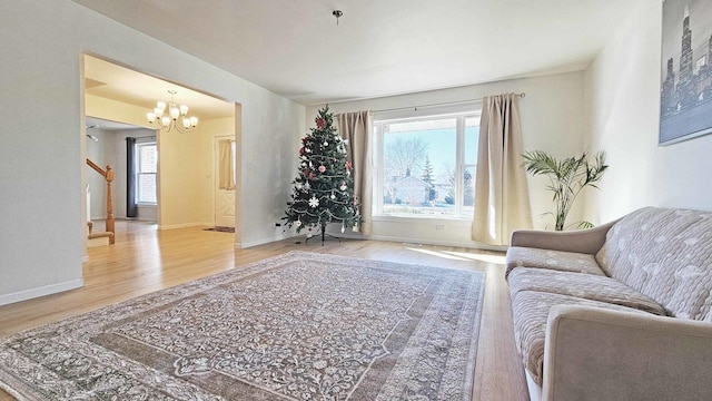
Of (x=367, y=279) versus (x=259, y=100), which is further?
(x=259, y=100)

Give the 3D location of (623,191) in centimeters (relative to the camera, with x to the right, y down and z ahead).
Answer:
(250, -9, 288)

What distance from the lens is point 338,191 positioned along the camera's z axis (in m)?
5.04

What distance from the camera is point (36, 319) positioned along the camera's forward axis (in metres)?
2.07

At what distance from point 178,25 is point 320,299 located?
294 centimetres

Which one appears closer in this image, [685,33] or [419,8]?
[685,33]

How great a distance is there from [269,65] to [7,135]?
8.49 feet

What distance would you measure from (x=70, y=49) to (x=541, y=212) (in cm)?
558

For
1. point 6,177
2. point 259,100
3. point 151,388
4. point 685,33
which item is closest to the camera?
point 151,388

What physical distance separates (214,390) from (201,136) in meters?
7.49

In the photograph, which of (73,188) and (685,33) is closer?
(685,33)

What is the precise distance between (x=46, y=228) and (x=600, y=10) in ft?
16.7

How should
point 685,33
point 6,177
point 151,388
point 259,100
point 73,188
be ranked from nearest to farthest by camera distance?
point 151,388 < point 685,33 < point 6,177 < point 73,188 < point 259,100

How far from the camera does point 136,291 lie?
2.64 meters

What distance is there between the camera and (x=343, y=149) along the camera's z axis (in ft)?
16.8

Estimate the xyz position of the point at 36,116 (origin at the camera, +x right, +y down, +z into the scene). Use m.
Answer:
(-2.59, -0.68, 2.49)

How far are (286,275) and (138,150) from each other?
799 cm

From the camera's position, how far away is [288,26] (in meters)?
3.00

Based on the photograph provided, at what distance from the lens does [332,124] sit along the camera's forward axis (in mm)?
5293

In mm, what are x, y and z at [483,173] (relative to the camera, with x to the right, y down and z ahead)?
(1898, -406, 4582)

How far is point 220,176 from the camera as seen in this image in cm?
747

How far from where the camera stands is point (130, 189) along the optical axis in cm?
864

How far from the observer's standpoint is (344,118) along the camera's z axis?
5.56 meters
